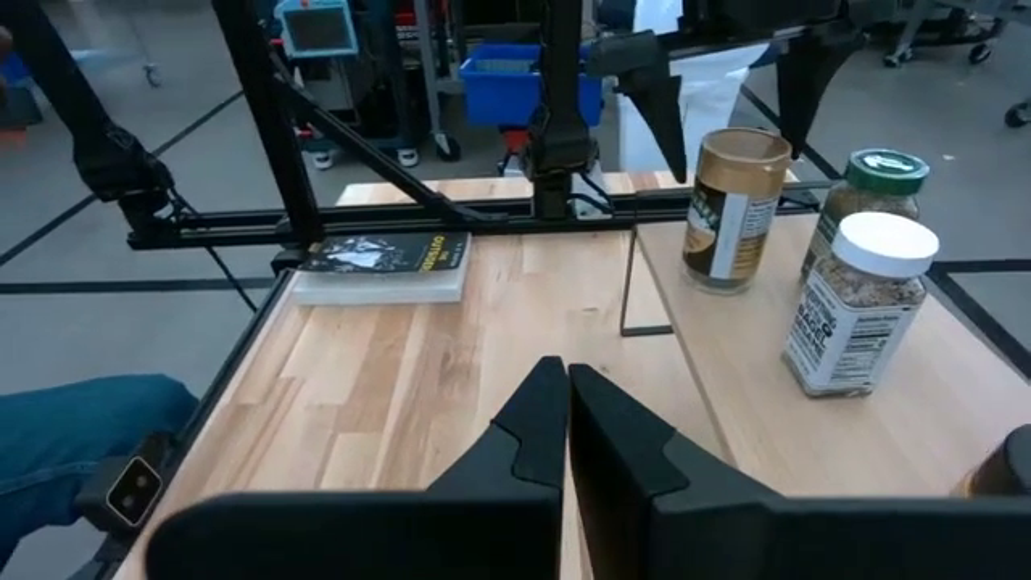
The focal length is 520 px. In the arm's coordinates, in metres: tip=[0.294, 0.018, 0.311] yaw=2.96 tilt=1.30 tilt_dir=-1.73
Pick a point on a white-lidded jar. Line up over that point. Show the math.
White-lidded jar: at (852, 298)
Spot straight below the gripper: below the image
Error right in the image ≈ 0.158 m
Error up in the image ≈ 0.144 m
Image right, in the arm's axes = (cos(yaw), sin(yaw)) = (cos(2.96), sin(2.96)) = (-0.984, 0.181)
Image up, in the arm's axes = (-sin(yaw), cos(yaw)) = (-0.181, -0.984)
Move = error right · image right + error up · image up = 0.158 · (-0.984, 0.181) + 0.144 · (-0.181, -0.984) = (-0.182, -0.113) m
Goal = tip + move = (0.294, 0.018) + (-0.182, -0.113) = (0.112, -0.095) m
Length of the move = √((-0.182)² + (-0.113)²) = 0.214 m
Lined up to begin with (within 0.02 m)? 0.214 ≥ 0.02, so no
